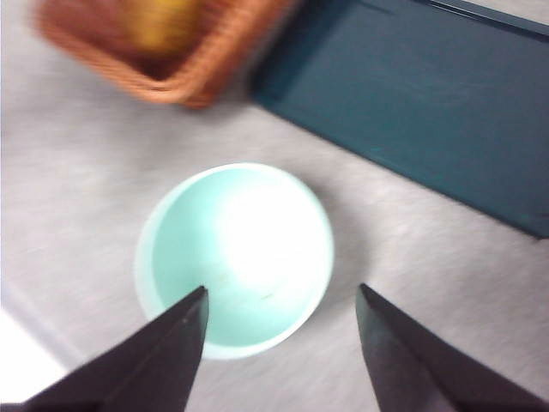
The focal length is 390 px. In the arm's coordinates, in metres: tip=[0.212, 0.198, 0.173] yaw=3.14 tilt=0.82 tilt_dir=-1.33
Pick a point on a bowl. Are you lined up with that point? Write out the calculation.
Bowl: pixel (243, 231)
Spot straight below the gripper: (337, 339)
Gap right in the image ≈ -0.068 m
Gap up in the image ≈ 0.079 m
Image right, in the arm's axes = (cos(yaw), sin(yaw)) = (cos(3.14), sin(3.14)) = (-1.000, 0.002)
Image up, in the arm's axes = (-sin(yaw), cos(yaw)) = (-0.002, -1.000)
Move = gap right × image right + gap up × image up = -0.068 × (-1.000, 0.002) + 0.079 × (-0.002, -1.000) = (0.068, -0.079) m
Goal = tip + move = (0.212, 0.198) + (0.068, -0.079) = (0.280, 0.119) m
Distance to move = √(0.068² + (-0.079)²) = 0.104 m
Lined up (within 0.02 m)? 0.104 ≥ 0.02, so no
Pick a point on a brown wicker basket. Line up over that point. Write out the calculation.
Brown wicker basket: pixel (84, 27)
Spot straight below the gripper: (337, 339)
Gap right in the image ≈ -0.222 m
Gap up in the image ≈ 0.281 m
Image right, in the arm's axes = (cos(yaw), sin(yaw)) = (cos(3.14), sin(3.14)) = (-1.000, 0.002)
Image up, in the arm's axes = (-sin(yaw), cos(yaw)) = (-0.002, -1.000)
Move = gap right × image right + gap up × image up = -0.222 × (-1.000, 0.002) + 0.281 × (-0.002, -1.000) = (0.221, -0.281) m
Goal = tip + move = (0.212, 0.198) + (0.221, -0.281) = (0.433, -0.083) m
Distance to move = √(0.221² + (-0.281)²) = 0.357 m
Lined up before the move (within 0.02 m)? 0.357 ≥ 0.02, so no
